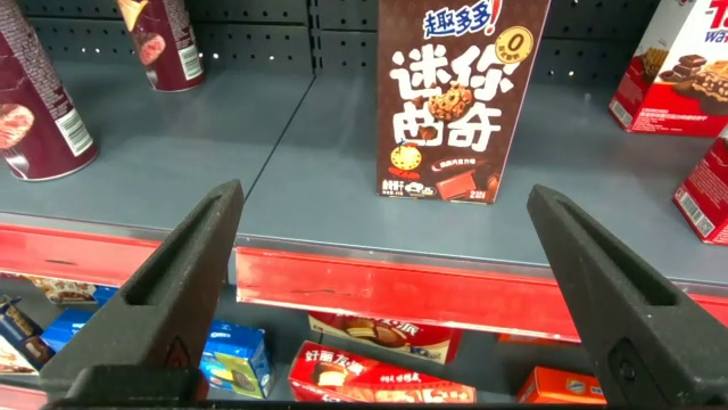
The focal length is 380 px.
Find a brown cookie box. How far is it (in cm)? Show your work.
Pixel: (456, 97)
Edge pixels: (377, 100), (521, 101)
Span in pixels = sqrt((521 - 377)**2 + (101 - 100)**2) = 144 px
Real span ~ 8.3 cm
Distance from the camera = focal length * real span / span in pixels = 380 * 8.3 / 144 = 21.9 cm
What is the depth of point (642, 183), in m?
0.289
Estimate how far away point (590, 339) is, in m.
0.091
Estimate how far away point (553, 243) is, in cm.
10.8
